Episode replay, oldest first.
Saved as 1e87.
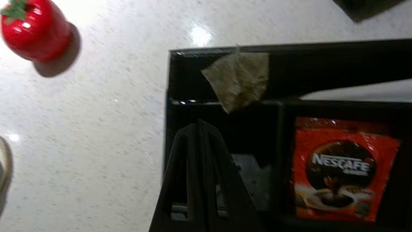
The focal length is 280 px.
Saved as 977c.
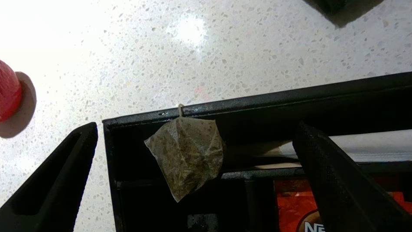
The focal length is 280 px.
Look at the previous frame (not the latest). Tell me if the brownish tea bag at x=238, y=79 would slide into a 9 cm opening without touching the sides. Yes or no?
Yes.
